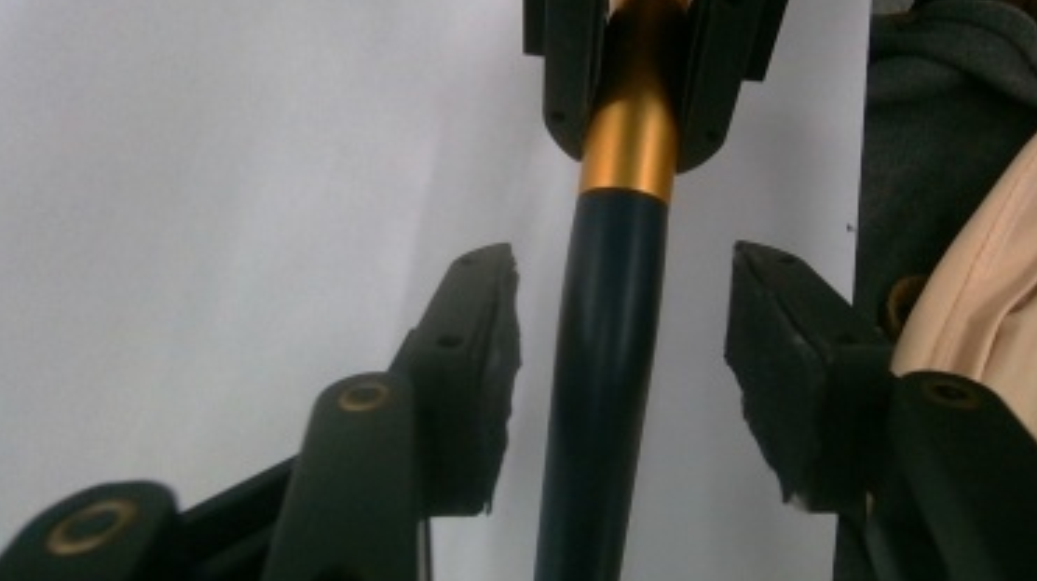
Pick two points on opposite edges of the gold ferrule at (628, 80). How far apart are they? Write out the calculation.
Physical size ≈ 1.3 cm
Edge pixels: (602, 78), (674, 86)
Apparent size = √((674 − 602)² + (86 − 78)²) = 72 px
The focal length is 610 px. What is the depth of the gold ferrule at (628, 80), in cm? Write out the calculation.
Distance = focal length × physical size / apparent size = 610 × 1.3 / 72 = 11.0 cm
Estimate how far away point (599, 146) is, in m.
0.109
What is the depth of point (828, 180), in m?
0.179
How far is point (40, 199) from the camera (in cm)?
14.8
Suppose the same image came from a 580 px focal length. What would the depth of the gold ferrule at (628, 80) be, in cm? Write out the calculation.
Distance = focal length × physical size / apparent size = 580 × 1.3 / 72 = 10.5 cm
